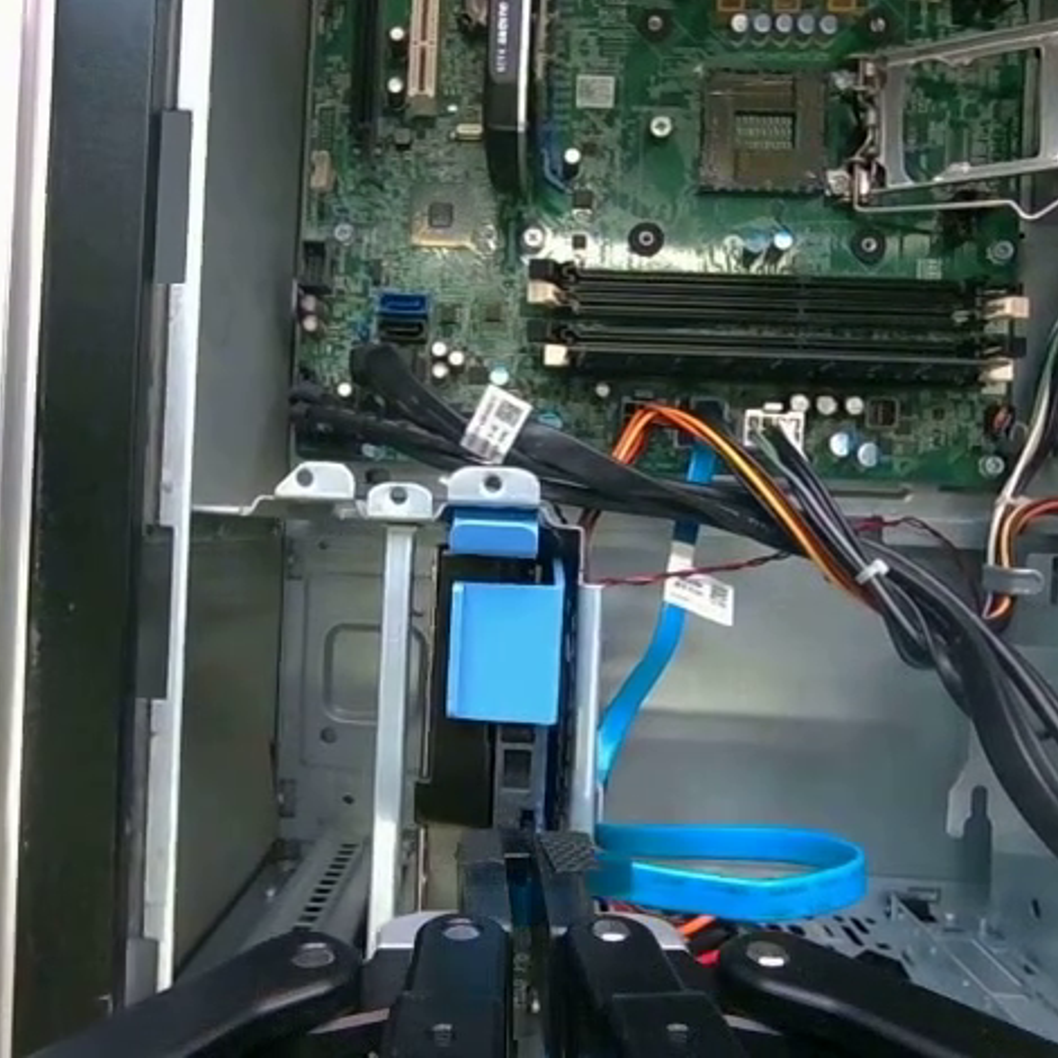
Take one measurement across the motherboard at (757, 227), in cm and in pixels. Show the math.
True size ≈ 24.2 cm
Edges: (305, 217), (1018, 233)
Size in the image = √((1018 - 305)² + (233 - 217)²) = 713 px
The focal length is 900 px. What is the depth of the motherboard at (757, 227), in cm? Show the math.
Distance from the camera = focal length · true size / size in the image = 900 · 24.2 / 713 = 30.5 cm
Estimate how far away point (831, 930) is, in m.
0.294
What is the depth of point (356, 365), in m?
0.278
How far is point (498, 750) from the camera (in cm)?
17.3
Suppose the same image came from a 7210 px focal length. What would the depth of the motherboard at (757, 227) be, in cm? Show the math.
Distance from the camera = focal length · true size / size in the image = 7210 · 24.2 / 713 = 244.7 cm
